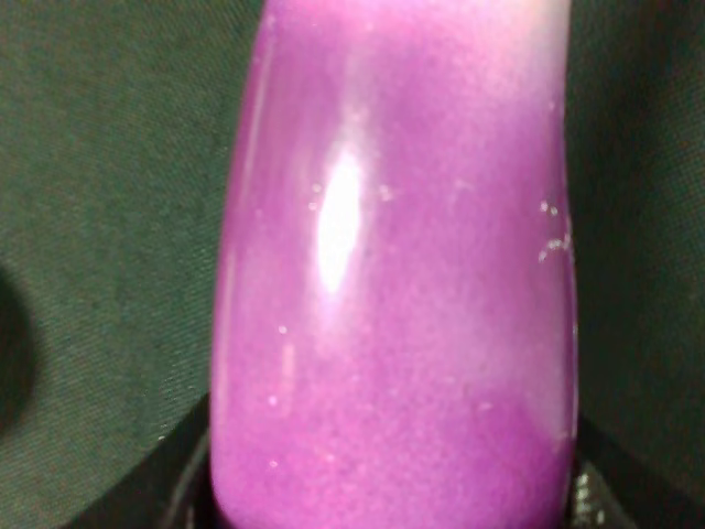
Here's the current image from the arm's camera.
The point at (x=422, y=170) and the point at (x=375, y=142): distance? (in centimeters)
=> 0.6
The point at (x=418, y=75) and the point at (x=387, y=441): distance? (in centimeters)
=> 3.8
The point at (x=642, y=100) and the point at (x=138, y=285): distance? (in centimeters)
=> 17.4
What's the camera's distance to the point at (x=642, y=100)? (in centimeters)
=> 20.4
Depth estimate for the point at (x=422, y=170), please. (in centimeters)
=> 6.9
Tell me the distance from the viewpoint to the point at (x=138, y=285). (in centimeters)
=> 23.1
